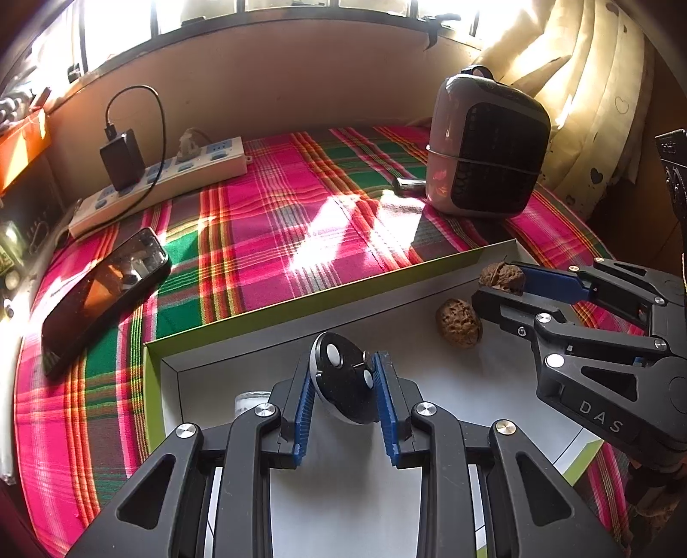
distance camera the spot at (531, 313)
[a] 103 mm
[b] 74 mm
[a]
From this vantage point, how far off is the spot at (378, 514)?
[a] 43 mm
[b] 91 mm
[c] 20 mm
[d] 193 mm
[b]
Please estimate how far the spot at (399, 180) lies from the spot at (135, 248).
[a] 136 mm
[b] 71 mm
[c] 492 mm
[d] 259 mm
[d]
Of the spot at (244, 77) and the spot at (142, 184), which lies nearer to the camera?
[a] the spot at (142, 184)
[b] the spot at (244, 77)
[a]
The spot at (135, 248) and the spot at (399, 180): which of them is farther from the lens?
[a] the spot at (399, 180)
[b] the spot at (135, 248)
[a]
